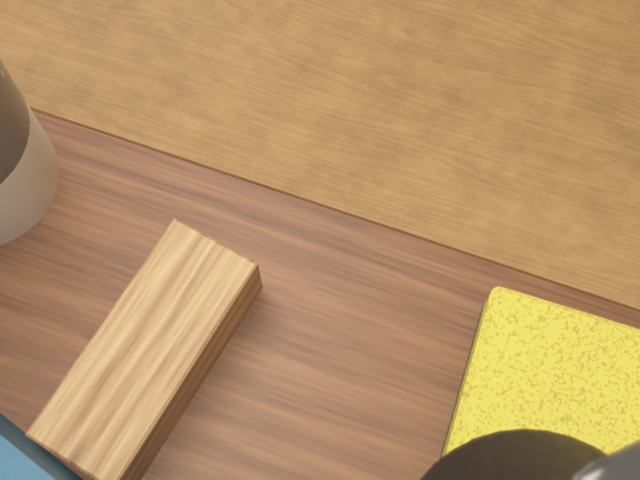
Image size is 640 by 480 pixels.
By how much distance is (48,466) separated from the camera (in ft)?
0.918

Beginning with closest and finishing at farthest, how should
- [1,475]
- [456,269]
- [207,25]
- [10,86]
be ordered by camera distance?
[1,475]
[10,86]
[456,269]
[207,25]

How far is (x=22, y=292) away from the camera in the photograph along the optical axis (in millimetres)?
356

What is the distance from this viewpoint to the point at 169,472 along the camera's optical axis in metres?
0.332

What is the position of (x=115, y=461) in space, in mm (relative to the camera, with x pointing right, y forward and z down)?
(-67, 305, 73)

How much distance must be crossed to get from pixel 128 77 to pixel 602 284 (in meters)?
0.581

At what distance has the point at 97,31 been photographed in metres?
1.104

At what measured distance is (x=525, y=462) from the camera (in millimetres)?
171

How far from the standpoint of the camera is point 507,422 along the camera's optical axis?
0.313 m

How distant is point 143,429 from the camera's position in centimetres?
30.9

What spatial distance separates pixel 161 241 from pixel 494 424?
0.132 meters

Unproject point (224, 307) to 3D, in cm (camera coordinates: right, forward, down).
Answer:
(-3.3, 32.3, 2.3)

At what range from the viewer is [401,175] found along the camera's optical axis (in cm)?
103.5

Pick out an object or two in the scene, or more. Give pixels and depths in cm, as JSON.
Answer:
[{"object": "block", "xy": [149, 356], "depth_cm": 31.7}]

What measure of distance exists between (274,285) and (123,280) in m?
0.058

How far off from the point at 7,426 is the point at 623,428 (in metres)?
0.205

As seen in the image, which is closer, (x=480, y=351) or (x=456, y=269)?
(x=480, y=351)
